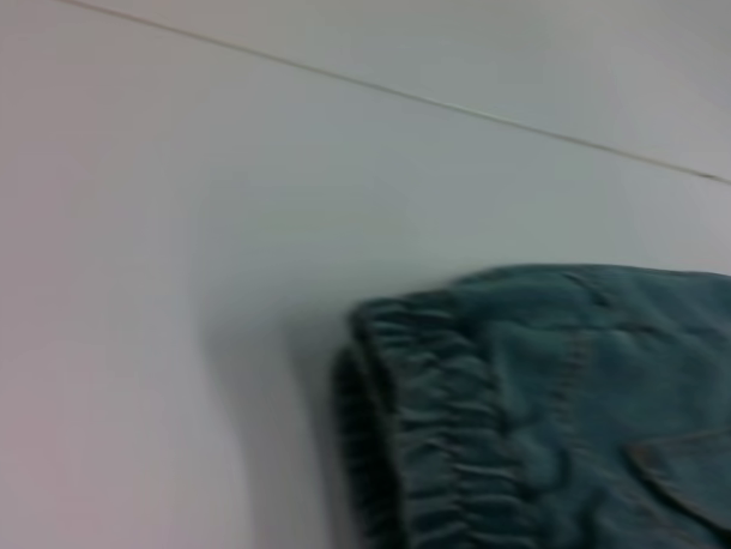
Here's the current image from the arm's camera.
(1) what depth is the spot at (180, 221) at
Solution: It's about 27.1 centimetres away.
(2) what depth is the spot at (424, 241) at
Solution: It's about 33.1 centimetres away.
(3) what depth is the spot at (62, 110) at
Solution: It's about 27.7 centimetres away.
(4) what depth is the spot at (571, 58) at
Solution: It's about 54.0 centimetres away.
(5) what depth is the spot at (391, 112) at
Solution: It's about 38.4 centimetres away.
